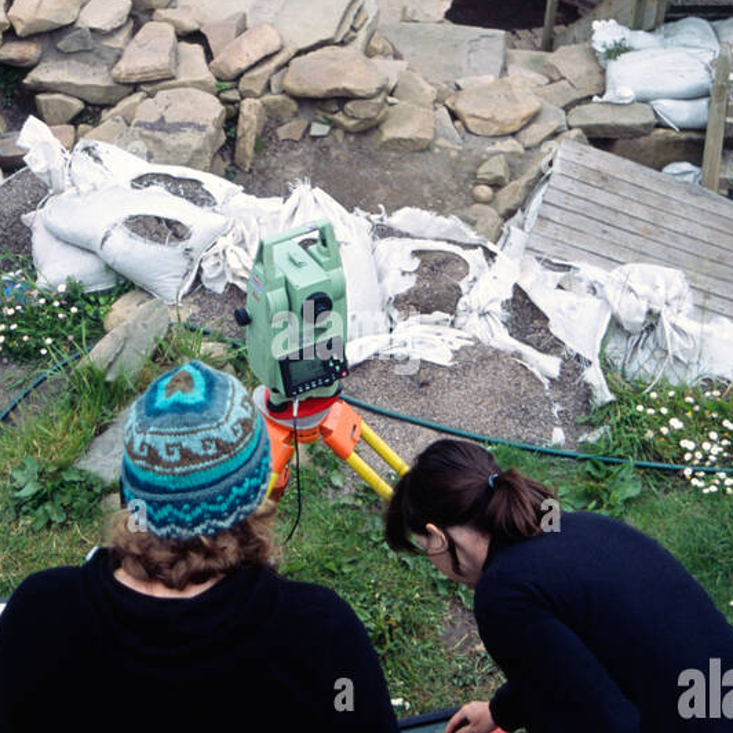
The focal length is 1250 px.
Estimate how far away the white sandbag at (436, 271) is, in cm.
467.6
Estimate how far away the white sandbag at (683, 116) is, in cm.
593.4
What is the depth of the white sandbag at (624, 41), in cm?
649.2
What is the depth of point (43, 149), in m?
4.81
